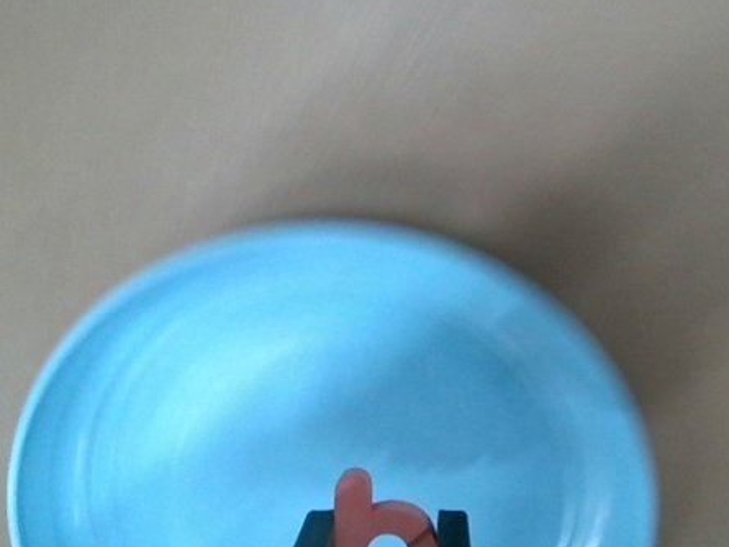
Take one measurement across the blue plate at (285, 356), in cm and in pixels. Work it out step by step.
True size ≈ 17.9 cm
Opposite edges: (16, 438), (634, 407)
Apparent size = √((634 − 16)² + (438 − 407)²) = 619 px
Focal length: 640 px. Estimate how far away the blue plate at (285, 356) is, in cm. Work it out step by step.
Depth = focal length × true size / apparent size = 640 × 17.9 / 619 = 18.5 cm
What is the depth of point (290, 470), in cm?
20.8
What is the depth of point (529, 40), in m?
0.18
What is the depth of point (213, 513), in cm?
21.1
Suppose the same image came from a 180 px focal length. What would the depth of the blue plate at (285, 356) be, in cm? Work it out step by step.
Depth = focal length × true size / apparent size = 180 × 17.9 / 619 = 5.2 cm
